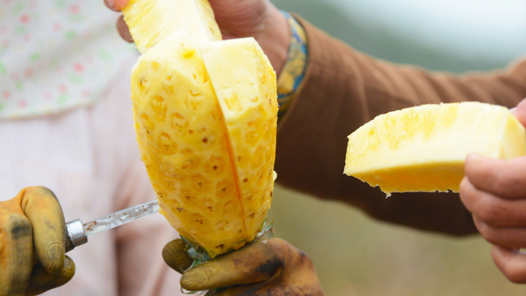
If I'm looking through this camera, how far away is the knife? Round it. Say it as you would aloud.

thirty-one centimetres

